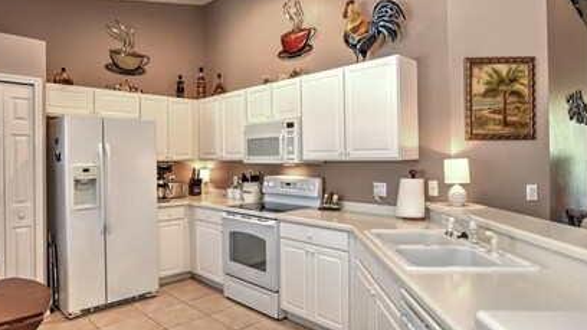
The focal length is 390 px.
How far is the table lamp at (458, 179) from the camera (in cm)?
269.5
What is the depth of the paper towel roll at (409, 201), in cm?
287.1
